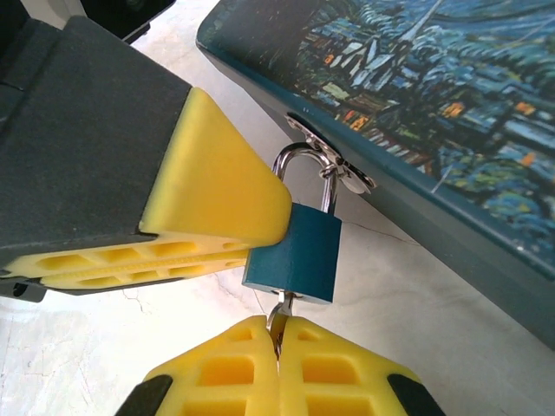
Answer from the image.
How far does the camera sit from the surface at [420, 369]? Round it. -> 11 cm
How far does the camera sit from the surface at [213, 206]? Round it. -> 7 cm
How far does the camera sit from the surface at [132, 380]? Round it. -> 18 cm
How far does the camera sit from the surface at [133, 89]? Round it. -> 7 cm
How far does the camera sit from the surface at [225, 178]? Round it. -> 8 cm
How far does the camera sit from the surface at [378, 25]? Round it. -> 8 cm
